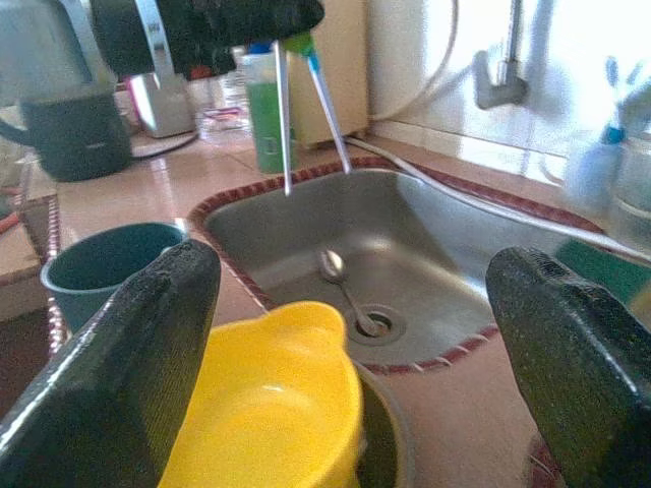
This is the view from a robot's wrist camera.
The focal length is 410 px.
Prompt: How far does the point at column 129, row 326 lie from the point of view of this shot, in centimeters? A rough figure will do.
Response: 6 centimeters

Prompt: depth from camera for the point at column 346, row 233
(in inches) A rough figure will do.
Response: 27 inches

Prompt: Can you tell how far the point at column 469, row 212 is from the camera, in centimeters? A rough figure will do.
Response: 52 centimeters

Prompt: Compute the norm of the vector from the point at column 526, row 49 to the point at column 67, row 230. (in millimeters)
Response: 612 millimeters

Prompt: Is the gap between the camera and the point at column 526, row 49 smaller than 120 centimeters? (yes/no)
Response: yes

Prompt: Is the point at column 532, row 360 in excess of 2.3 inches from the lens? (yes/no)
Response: yes

